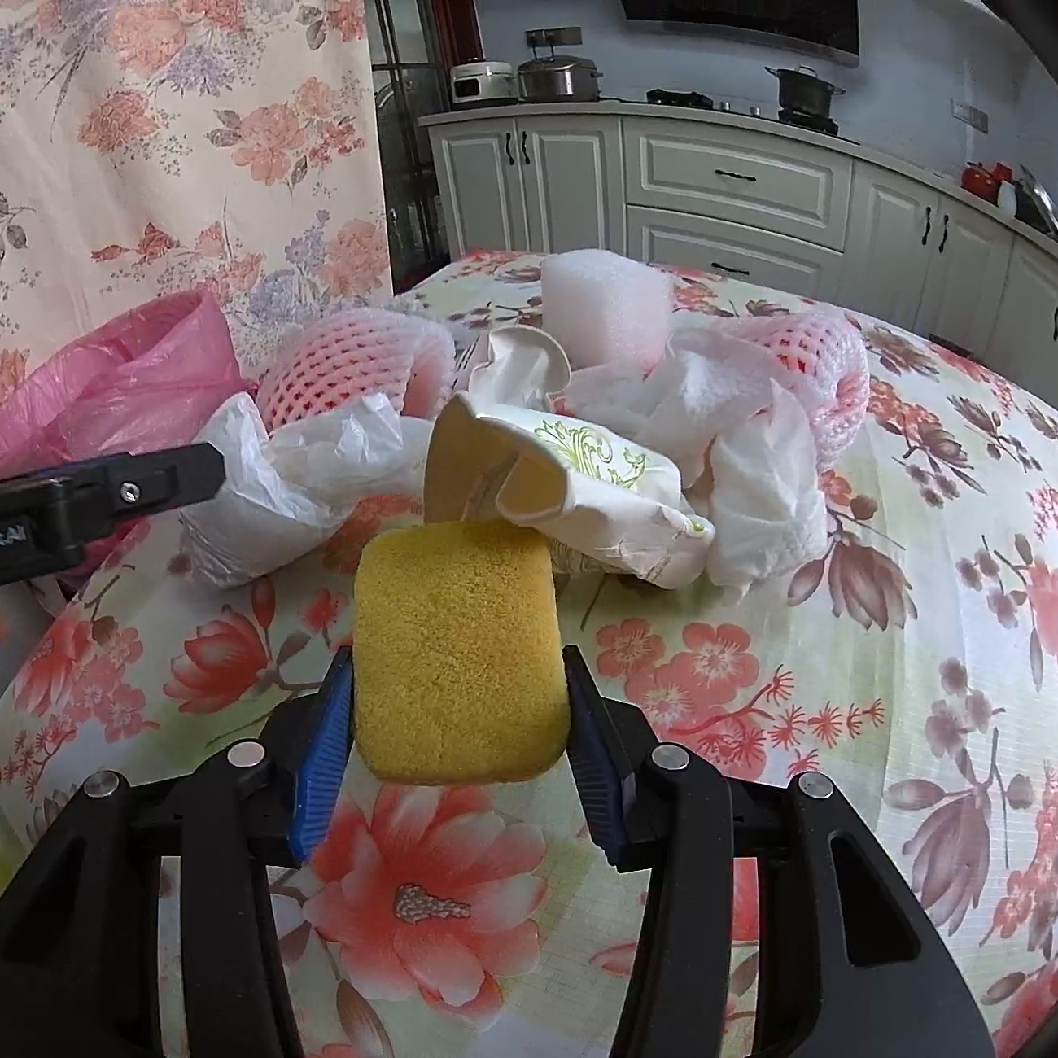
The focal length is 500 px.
Width-wise, the yellow sponge located at (461, 684) comes in at 5 cm.
Ranking the yellow sponge located at (461, 684) and the white plastic bag located at (289, 490) by depth, the farther comes out as the white plastic bag.
